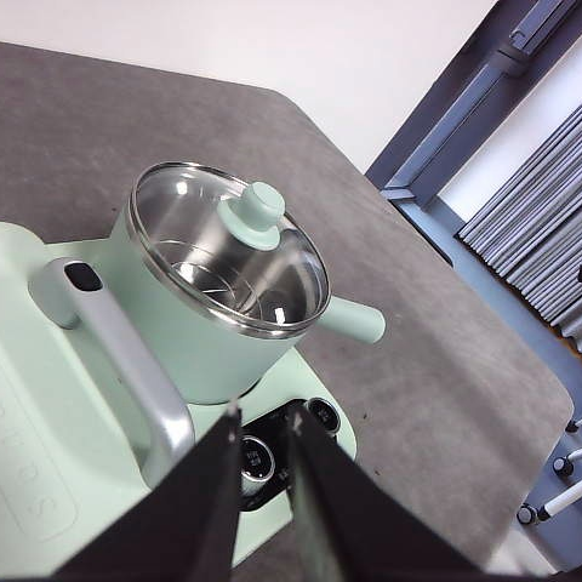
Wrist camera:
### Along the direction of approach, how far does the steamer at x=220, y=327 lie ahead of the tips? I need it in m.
0.198

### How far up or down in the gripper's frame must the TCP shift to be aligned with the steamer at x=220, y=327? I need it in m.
down 0.066

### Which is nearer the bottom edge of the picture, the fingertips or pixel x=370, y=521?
pixel x=370, y=521

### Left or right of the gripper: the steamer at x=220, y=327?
left

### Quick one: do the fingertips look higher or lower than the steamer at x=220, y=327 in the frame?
lower

